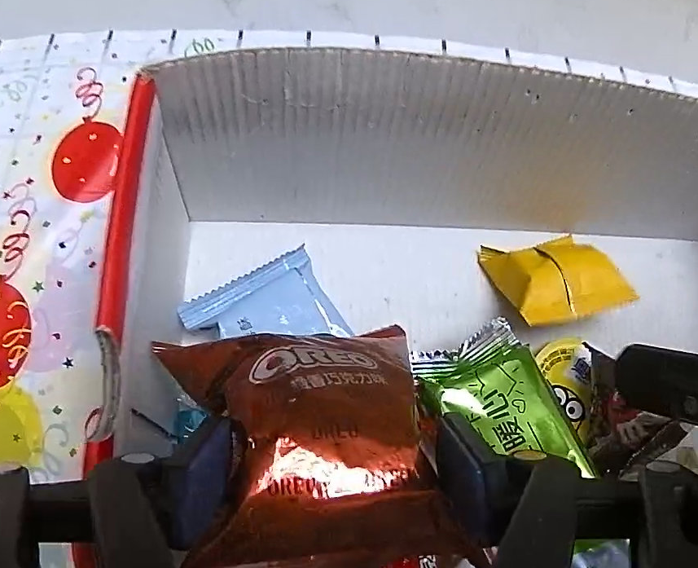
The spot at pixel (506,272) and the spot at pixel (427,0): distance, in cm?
18.6 cm
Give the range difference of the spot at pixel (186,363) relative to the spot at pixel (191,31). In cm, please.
-16.4 cm
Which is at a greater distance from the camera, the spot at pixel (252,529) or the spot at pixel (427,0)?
The spot at pixel (427,0)
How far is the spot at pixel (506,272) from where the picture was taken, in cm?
26.8 cm
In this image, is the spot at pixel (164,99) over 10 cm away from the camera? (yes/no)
Yes
